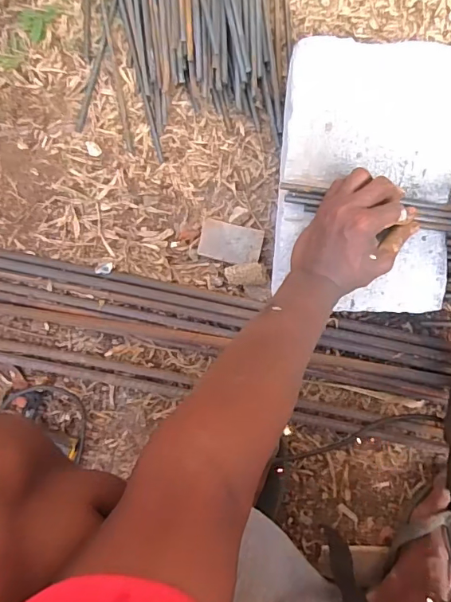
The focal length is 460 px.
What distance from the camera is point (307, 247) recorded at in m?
0.50

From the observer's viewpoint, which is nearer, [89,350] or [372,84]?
[372,84]

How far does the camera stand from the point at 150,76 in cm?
59.3

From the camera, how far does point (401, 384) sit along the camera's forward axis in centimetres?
61.7

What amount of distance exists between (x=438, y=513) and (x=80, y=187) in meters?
0.64

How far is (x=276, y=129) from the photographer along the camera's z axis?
0.60m

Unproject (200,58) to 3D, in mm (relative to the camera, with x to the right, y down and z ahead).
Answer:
(-32, -310, 576)

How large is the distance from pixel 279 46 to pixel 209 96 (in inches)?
4.57

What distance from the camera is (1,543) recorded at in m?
0.22

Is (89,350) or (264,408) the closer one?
(264,408)

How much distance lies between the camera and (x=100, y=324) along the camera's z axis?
633mm

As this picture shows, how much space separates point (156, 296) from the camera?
2.043ft

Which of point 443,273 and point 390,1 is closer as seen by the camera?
point 443,273

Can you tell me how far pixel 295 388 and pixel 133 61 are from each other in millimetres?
497

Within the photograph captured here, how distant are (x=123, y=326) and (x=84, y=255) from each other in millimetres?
110

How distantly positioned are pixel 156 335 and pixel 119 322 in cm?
5.3

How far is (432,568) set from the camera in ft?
1.91

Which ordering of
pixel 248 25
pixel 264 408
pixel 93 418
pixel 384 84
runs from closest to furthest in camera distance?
1. pixel 264 408
2. pixel 384 84
3. pixel 248 25
4. pixel 93 418

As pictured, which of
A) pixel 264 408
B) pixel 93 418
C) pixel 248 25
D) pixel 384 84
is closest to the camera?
pixel 264 408

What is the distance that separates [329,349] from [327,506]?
23.2 centimetres

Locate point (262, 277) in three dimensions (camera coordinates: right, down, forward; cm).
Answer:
(4.9, -3.1, 60.2)

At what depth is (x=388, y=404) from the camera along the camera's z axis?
0.63 meters

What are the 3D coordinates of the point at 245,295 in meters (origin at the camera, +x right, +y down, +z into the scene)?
(0.027, -0.009, 0.621)
